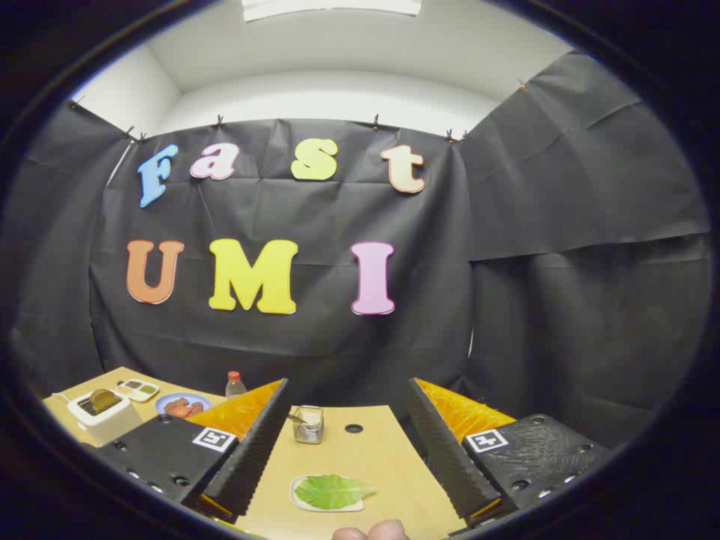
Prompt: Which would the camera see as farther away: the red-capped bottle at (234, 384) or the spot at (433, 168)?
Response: the spot at (433, 168)

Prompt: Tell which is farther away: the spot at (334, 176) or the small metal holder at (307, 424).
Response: the spot at (334, 176)

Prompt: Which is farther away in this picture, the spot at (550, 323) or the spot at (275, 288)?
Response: the spot at (275, 288)

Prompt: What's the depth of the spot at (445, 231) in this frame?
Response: 0.955 meters

